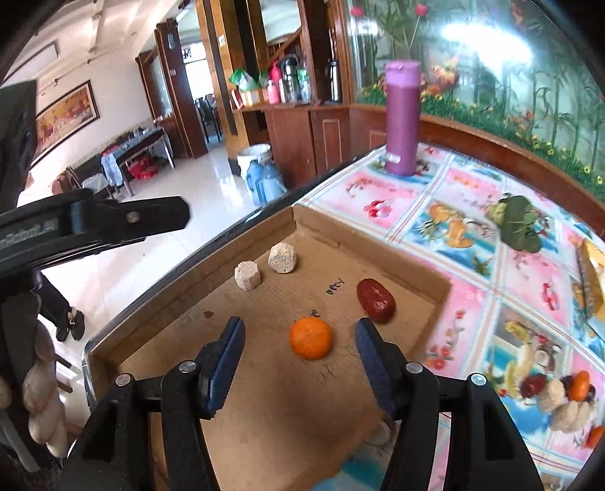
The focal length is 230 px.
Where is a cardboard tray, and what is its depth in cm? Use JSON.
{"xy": [293, 416], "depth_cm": 14.5}
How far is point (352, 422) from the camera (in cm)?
13.6
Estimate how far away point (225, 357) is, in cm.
8.3
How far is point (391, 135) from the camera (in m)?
0.345
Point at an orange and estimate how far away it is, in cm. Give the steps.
Pixel: (312, 336)
Opposite edges: (289, 338), (332, 338)
Apparent span = 332 - 289 = 43 px
Physical span ≈ 3.3 cm
Distance = focal length · physical span / apparent span = 230 · 3.3 / 43 = 17.7 cm
